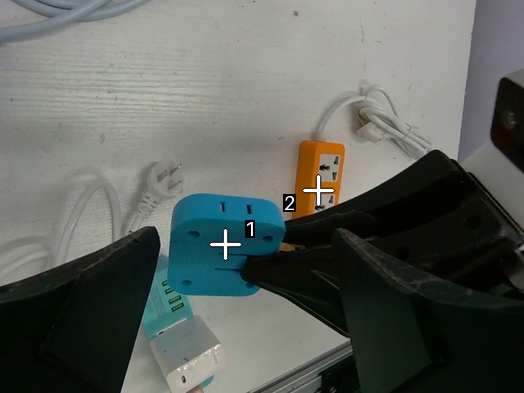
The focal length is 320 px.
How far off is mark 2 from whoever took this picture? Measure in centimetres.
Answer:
39.4 centimeters
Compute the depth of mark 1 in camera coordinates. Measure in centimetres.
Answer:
15.7 centimeters
